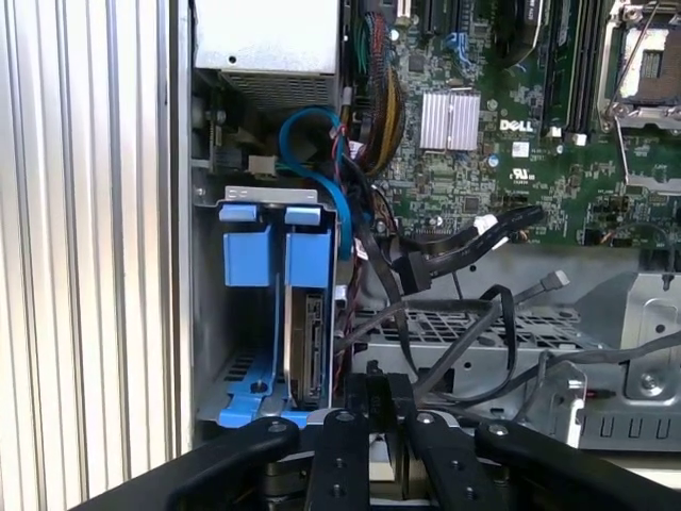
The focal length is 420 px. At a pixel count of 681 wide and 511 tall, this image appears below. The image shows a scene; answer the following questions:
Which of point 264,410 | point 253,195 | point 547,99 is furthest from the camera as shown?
point 547,99

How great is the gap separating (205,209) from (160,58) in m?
0.21

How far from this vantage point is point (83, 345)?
1.227ft

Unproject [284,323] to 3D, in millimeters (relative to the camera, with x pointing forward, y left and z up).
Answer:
(238, 32, -35)

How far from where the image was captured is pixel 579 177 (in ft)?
1.09

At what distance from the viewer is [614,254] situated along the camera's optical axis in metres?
0.35

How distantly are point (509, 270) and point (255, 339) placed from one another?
0.22 m

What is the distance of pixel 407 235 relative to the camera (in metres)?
0.34

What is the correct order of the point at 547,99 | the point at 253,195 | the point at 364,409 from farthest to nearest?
the point at 547,99 > the point at 253,195 > the point at 364,409

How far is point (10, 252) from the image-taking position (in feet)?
1.18

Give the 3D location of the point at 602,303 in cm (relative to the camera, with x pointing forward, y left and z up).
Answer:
(28.9, -18.1, -3.0)

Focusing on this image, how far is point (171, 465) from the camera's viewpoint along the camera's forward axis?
0.299ft

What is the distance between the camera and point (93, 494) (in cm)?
39.3

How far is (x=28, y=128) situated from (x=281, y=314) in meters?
0.29

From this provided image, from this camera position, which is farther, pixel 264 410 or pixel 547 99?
pixel 547 99

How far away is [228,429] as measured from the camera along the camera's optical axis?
21.6 centimetres

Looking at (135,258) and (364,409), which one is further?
(135,258)

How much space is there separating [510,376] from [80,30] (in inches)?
16.28

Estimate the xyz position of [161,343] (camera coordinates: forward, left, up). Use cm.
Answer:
(37.6, 16.2, -7.4)

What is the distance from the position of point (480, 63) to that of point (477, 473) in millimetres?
314

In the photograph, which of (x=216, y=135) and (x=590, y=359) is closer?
(x=216, y=135)

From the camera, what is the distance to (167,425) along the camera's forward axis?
0.39 metres

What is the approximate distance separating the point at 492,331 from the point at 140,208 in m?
0.30
